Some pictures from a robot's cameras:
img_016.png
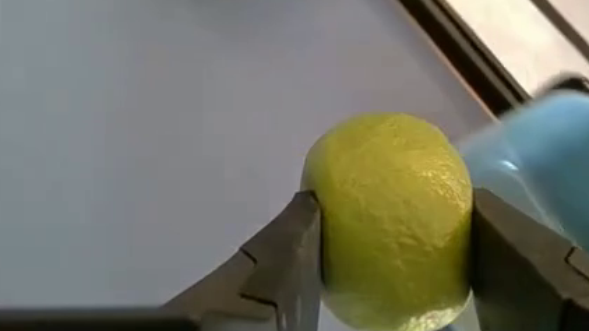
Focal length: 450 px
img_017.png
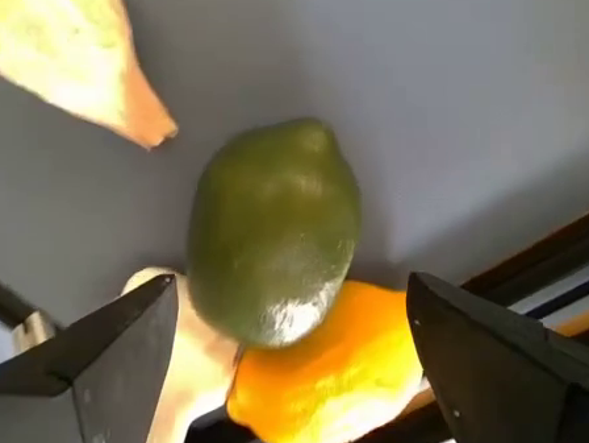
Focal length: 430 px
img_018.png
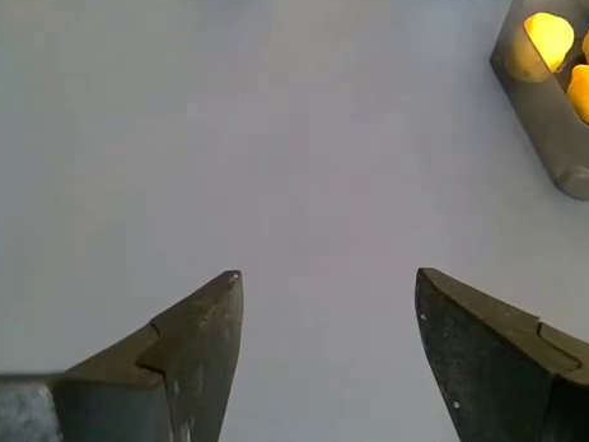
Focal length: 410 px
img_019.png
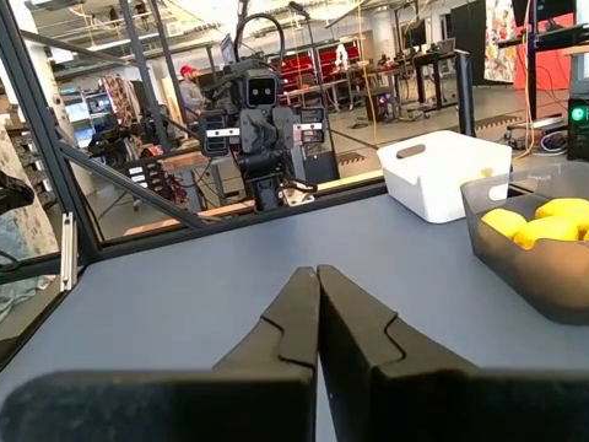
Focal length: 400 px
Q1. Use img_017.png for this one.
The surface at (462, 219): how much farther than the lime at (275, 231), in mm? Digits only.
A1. 56

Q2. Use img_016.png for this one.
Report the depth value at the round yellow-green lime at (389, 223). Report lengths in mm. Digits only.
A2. 89

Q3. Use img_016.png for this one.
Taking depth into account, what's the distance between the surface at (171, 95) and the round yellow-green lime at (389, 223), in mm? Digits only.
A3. 233

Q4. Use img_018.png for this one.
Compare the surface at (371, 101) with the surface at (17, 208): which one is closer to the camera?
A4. surface at (17, 208)

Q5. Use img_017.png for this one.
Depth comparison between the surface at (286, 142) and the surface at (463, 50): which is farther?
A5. surface at (463, 50)

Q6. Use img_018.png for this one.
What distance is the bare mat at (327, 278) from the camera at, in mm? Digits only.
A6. 311

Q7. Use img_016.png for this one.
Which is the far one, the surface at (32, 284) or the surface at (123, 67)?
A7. surface at (123, 67)

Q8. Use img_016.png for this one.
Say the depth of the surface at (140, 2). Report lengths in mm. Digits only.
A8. 314

